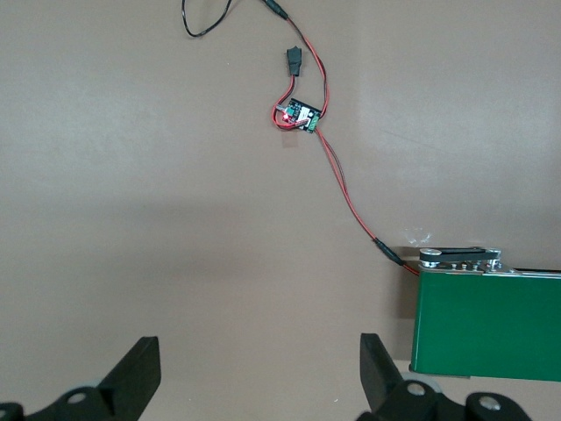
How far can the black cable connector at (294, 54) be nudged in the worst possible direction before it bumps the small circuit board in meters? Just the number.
0.031

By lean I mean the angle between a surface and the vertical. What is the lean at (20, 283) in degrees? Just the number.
90

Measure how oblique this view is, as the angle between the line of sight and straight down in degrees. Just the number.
9

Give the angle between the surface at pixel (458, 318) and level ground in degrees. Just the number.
3

